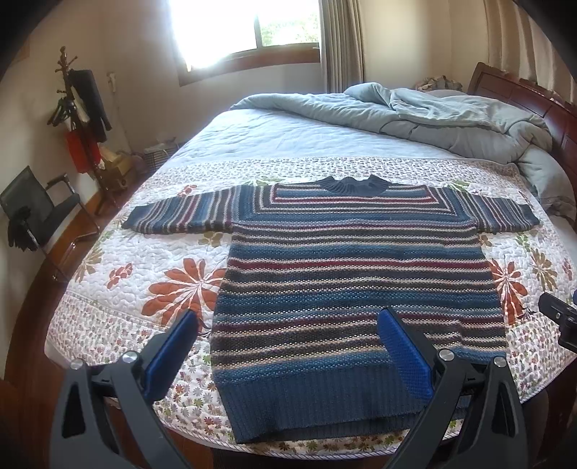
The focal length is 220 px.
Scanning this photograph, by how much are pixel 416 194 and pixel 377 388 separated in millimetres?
464

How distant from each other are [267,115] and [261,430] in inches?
55.67

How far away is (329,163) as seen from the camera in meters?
0.679

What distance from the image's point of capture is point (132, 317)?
0.314 m

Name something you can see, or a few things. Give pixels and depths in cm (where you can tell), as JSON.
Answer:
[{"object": "crumpled grey duvet", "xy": [433, 119], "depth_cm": 66.9}, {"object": "coat stand", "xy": [83, 119]}, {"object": "black chair", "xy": [36, 213]}]

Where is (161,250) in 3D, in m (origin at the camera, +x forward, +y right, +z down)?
(0.432, -0.281, 0.014)

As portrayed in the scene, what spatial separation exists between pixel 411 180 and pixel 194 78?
2226mm

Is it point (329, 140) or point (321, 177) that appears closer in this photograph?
point (321, 177)

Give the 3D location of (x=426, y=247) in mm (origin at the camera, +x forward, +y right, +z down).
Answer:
(359, 260, 6)

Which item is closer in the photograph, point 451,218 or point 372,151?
point 451,218

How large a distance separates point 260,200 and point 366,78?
5.795 ft

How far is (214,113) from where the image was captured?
1.867 metres

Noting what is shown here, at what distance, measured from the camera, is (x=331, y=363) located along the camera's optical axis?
9.81 inches

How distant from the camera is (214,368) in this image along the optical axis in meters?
0.253

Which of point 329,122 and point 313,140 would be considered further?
point 329,122

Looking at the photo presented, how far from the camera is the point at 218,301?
322mm

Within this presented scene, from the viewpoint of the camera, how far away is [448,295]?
288 mm

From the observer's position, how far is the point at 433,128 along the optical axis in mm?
690
